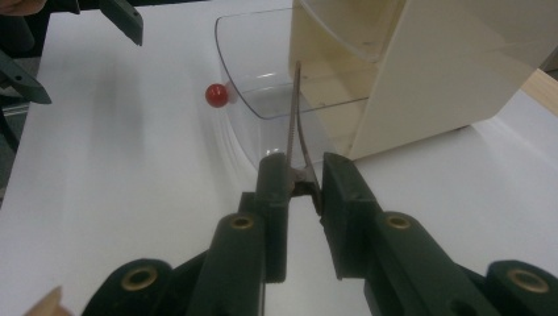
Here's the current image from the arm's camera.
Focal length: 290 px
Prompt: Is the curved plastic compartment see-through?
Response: Yes, it's transparent

Prompt: For the log: distance between point x=265, y=145 and the knob at x=216, y=95? [centimetres] Return JSON.
Response: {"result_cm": 5.5}

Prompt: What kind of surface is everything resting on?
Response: A smooth white tabletop

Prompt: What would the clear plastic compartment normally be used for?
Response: Storing small items

